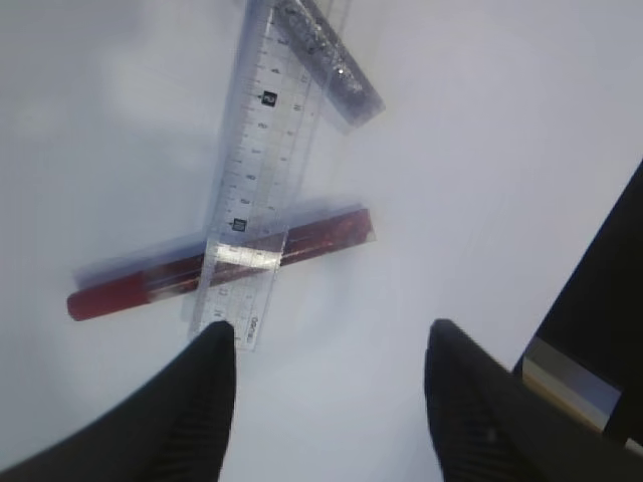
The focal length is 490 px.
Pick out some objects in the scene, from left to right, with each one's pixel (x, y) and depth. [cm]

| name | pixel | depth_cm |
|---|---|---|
| clear plastic ruler | [273, 105] | 19.0 |
| dark red marker | [341, 232] | 20.3 |

